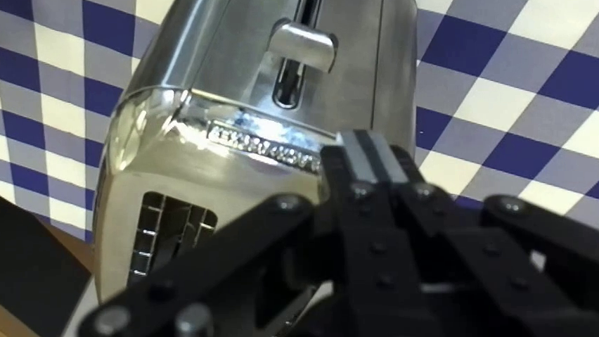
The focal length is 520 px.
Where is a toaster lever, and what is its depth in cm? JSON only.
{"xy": [304, 44], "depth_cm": 22.2}
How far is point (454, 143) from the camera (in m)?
0.427
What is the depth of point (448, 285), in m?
0.102
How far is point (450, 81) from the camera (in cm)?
39.1
